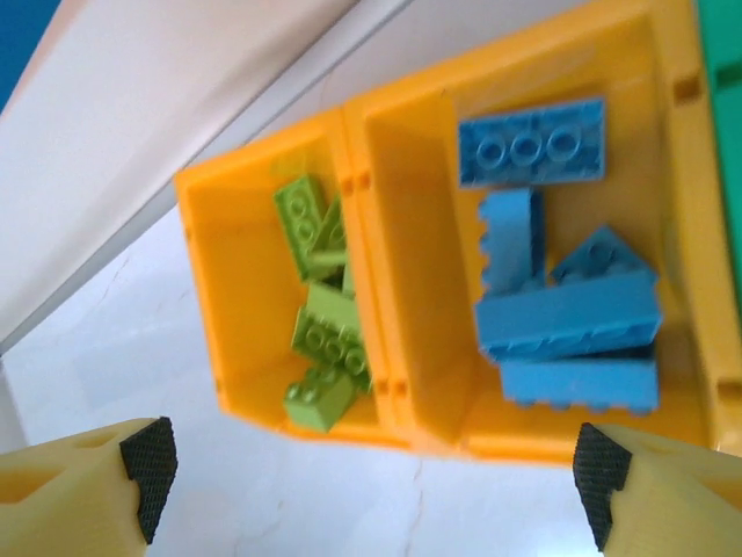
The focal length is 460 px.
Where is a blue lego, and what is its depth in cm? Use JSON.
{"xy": [545, 144], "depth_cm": 20.0}
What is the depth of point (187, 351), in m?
0.406
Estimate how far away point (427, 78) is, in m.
0.169
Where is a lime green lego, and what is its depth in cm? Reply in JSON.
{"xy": [318, 400], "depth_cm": 25.8}
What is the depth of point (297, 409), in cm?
26.4
